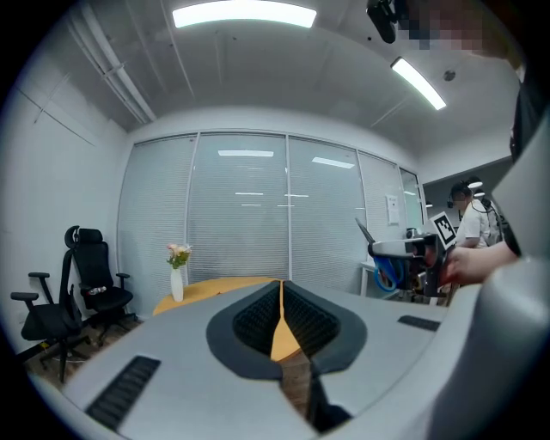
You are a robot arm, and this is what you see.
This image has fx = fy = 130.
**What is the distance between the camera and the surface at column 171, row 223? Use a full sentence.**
The z-distance from the camera to the surface at column 171, row 223 is 1.17 m.

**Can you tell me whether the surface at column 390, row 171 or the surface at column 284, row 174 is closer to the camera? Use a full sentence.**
Looking at the surface at column 390, row 171 and the surface at column 284, row 174, what sits nearer the lens is the surface at column 284, row 174.

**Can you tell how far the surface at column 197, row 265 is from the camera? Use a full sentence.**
Along the camera's viewing axis, the surface at column 197, row 265 is 1.19 m out.

